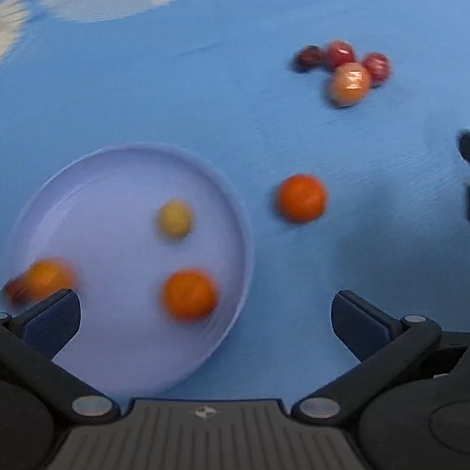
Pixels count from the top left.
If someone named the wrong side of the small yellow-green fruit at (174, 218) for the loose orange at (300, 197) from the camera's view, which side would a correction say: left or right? right
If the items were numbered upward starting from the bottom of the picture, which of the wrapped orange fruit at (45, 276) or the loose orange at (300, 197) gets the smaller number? the wrapped orange fruit
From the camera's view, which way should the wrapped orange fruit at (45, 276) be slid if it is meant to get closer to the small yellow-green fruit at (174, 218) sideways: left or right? right
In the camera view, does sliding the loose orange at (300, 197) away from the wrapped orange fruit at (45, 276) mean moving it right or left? right
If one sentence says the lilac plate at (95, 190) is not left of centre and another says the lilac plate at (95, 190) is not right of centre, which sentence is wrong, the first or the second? the first
